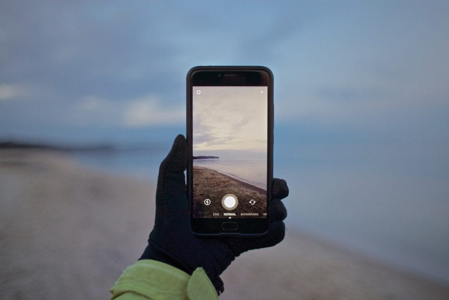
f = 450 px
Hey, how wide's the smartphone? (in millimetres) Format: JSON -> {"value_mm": 77}
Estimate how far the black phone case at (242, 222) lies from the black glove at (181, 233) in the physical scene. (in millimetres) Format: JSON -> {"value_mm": 59}
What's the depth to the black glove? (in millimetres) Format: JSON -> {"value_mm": 403}
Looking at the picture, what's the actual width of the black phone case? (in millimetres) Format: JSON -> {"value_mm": 78}
